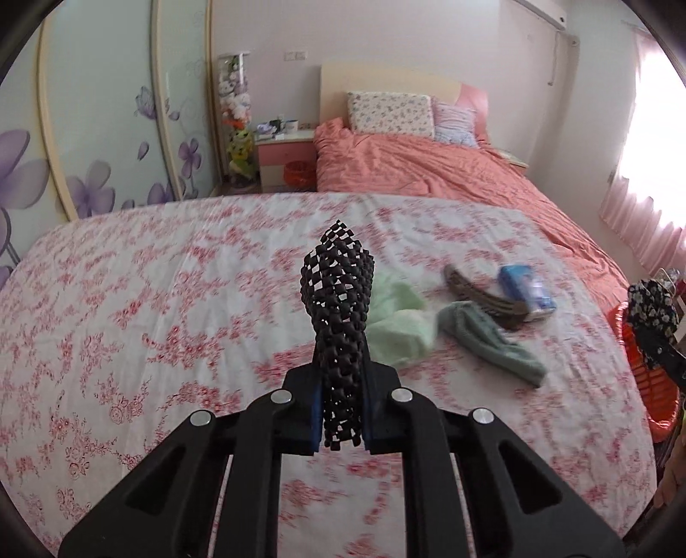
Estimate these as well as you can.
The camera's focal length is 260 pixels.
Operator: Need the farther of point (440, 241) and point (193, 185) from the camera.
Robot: point (193, 185)
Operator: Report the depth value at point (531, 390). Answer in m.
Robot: 0.18
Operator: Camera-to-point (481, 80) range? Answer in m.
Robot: 1.67
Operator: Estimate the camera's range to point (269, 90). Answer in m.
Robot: 1.66
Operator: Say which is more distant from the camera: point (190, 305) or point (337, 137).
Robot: point (337, 137)
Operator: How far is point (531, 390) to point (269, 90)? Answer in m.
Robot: 2.32
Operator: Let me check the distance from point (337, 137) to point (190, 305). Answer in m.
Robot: 1.61
